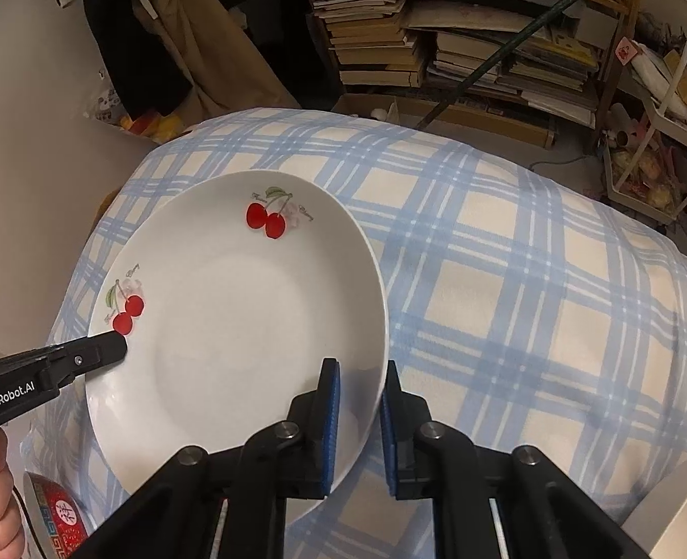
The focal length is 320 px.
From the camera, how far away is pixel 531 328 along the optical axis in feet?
0.39

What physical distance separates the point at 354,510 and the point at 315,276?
0.369 ft

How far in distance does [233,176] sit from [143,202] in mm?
146

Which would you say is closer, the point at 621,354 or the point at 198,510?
the point at 198,510

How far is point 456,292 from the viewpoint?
5.26 inches

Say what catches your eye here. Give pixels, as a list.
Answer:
- red patterned bowl (60, 513)
- white cart (686, 103)

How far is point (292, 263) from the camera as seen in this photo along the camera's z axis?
164 millimetres

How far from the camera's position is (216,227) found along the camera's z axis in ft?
0.59

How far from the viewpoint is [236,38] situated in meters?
0.56

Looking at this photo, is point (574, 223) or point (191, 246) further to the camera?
point (191, 246)

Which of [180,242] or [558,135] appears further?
[558,135]

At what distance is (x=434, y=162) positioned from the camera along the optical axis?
0.17 meters

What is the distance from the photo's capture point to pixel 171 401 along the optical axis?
0.15 meters

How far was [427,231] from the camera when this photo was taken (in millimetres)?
148

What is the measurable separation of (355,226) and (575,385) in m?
0.12

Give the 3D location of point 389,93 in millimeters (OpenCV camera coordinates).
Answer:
(111, -471, 696)

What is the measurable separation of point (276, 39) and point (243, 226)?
2.554 ft

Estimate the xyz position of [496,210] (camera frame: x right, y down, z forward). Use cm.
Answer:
(7.8, -3.6, 14.5)
